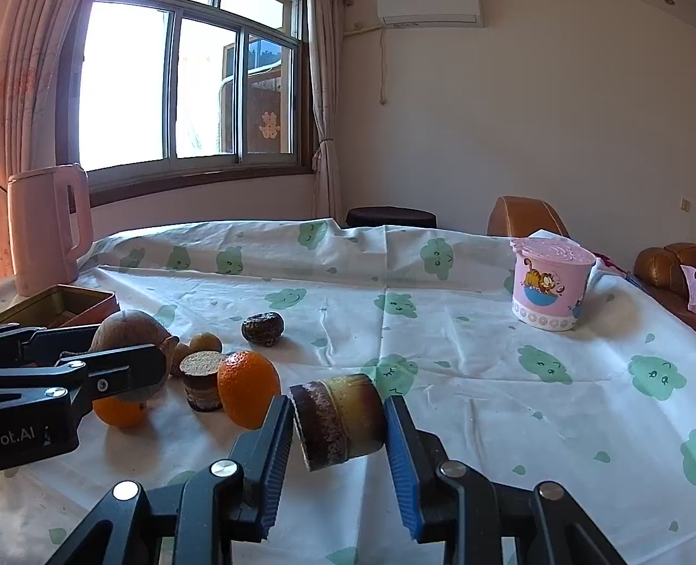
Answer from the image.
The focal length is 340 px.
Input: Range to the spot at column 216, row 158? Roughly is fine.
Output: Its depth is about 6ft.
Input: Report the depth value at the spot at column 363, row 43. Roughly is fine.
Output: That's 7ft.
Input: How far is the spot at column 394, row 111 from where the picture was taken? Roughly is fine.
Output: About 8ft from the camera.
Input: distance from camera to the spot at column 161, row 65? Roughly is fine.
Output: It's about 4ft away.
Input: What's the depth of the spot at column 175, row 135 in this frame? Roughly is fine.
Output: Estimated at 5ft.
Input: How far does the camera sit from the spot at column 507, row 91? Roughly is fine.
Output: Looks like 6ft.
Input: What is the distance between the camera and the spot at column 534, row 150? Roughly is fine.
Output: That's 6ft.
Input: Not the pixel distance, the real one: how far is the spot at column 175, row 135 from the spot at column 363, row 43? Roughly is fine.
Output: Estimated: 6ft.
